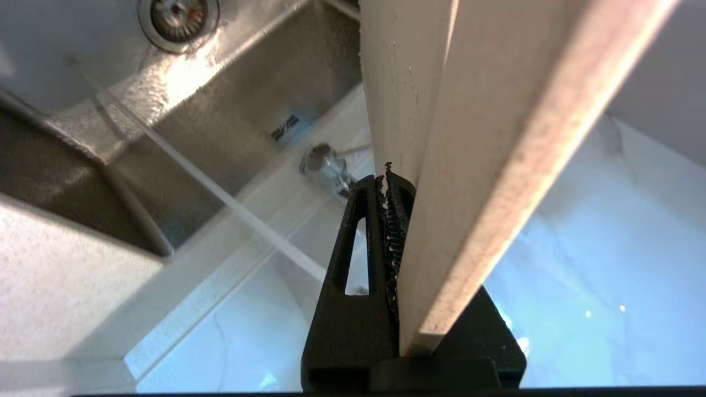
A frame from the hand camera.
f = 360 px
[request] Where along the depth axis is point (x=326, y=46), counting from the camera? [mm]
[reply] Maybe 569 mm.
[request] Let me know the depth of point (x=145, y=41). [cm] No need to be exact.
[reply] 47 cm or so.
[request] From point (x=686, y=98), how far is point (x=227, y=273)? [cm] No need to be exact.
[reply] Somewhere around 77 cm.
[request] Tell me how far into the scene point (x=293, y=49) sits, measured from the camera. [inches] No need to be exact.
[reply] The camera is 22 in from point (x=293, y=49).
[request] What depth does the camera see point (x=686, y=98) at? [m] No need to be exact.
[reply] Depth: 0.54 m.
